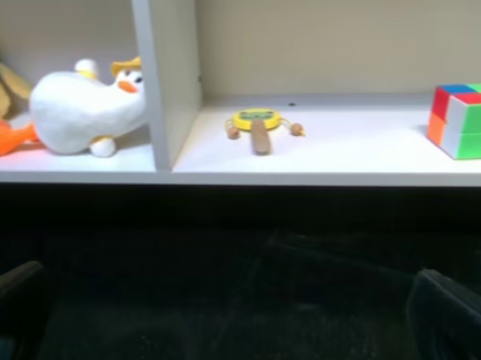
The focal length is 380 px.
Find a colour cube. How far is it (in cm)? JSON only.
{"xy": [479, 111], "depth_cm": 29.2}
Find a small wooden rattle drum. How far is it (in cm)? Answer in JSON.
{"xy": [256, 121], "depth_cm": 38.7}
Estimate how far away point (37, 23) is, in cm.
44.2
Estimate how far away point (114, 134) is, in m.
0.344
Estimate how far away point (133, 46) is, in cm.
44.9
